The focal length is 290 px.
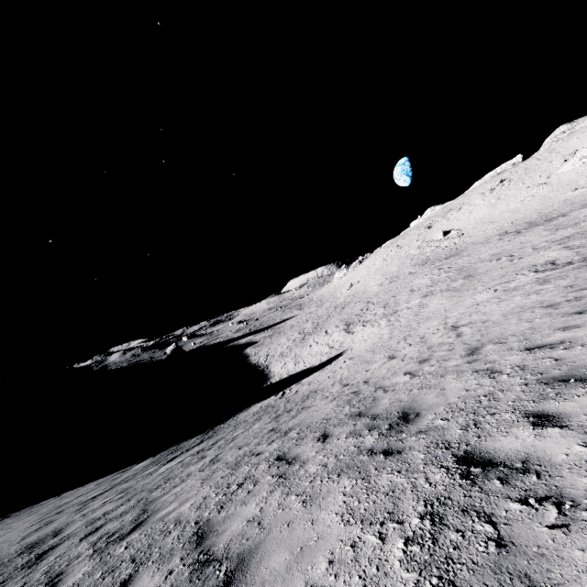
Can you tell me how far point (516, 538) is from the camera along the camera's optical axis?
222 centimetres

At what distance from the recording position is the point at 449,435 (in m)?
4.25

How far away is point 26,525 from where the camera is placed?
10734 millimetres

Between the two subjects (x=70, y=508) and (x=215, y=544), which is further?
(x=70, y=508)

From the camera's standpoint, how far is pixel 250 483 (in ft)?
18.5

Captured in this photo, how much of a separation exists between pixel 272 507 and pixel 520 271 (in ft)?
67.6

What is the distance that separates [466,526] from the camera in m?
2.52

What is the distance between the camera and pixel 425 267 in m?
44.0

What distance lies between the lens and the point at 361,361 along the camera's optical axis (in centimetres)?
1806

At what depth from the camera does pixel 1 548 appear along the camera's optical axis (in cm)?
867

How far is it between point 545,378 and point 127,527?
8339mm

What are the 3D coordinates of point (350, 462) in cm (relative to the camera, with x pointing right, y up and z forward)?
(92, -272, 472)

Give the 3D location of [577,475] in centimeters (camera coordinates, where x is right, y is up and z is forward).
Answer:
(246, -158, 254)

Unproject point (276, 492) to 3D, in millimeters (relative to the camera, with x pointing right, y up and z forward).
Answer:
(-277, -3240, 4789)

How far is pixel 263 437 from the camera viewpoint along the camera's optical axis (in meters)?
9.66

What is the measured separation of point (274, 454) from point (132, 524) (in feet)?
10.7

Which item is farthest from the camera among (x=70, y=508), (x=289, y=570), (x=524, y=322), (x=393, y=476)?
(x=70, y=508)

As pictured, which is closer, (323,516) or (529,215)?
(323,516)

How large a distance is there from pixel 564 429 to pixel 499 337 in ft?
19.5

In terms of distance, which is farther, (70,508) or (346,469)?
(70,508)

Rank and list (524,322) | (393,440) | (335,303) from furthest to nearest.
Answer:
(335,303), (524,322), (393,440)

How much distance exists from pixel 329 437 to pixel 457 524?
401 cm

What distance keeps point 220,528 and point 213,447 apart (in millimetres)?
8610
